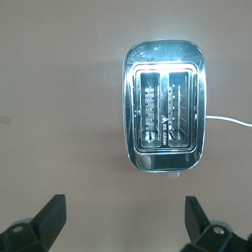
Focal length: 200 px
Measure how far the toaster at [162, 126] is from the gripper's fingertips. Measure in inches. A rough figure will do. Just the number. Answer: 9
